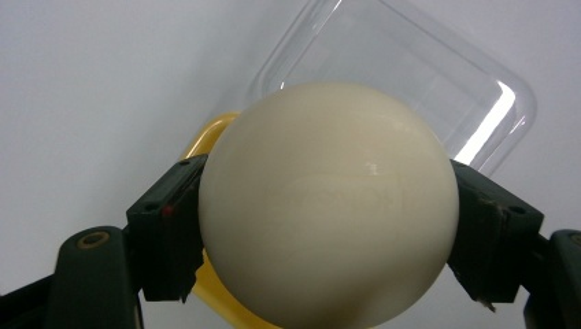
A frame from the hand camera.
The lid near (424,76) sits 173 millimetres from the camera.
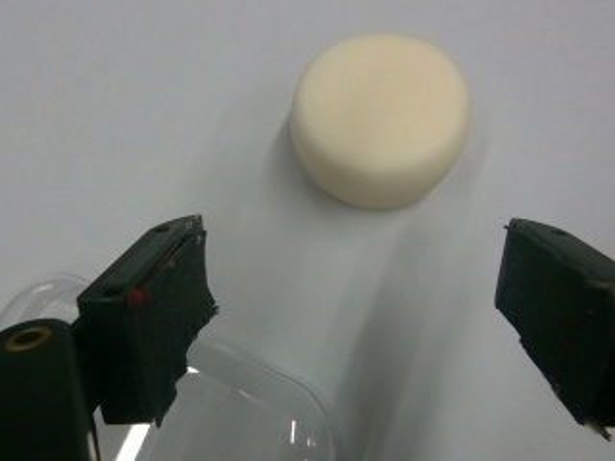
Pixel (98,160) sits 201 millimetres from the camera.
